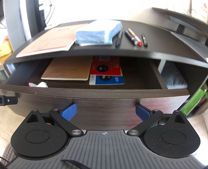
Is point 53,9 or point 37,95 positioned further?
point 53,9

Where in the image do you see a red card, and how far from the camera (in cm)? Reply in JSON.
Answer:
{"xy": [105, 66], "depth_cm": 39.0}

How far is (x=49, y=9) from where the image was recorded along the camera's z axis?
42.6 cm

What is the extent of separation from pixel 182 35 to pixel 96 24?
1.876 ft

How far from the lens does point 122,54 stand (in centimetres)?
22.0

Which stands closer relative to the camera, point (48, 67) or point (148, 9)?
point (48, 67)

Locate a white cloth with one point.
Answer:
(41, 84)

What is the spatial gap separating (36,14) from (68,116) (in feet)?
2.246

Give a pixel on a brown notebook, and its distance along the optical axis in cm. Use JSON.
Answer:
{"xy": [67, 70], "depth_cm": 33.6}

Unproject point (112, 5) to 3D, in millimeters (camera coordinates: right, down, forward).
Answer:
(37, -495, 477)

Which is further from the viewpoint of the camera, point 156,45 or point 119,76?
point 119,76

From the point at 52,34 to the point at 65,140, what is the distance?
0.372 m

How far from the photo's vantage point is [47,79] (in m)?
0.317

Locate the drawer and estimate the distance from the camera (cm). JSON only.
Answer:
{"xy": [98, 93], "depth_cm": 12.2}

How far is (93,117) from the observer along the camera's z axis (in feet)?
0.453

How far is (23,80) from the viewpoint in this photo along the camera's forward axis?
1.013 feet

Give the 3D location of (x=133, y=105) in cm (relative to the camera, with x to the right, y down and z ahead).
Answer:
(3.6, 3.0, 12.4)

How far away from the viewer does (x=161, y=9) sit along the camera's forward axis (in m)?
0.358

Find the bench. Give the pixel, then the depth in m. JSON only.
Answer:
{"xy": [130, 52], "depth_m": 0.215}

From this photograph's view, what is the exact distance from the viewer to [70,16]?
52.0 cm

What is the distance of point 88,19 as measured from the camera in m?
0.545

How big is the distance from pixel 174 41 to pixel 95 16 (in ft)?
1.629

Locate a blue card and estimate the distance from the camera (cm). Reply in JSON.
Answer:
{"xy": [108, 80], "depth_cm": 34.0}
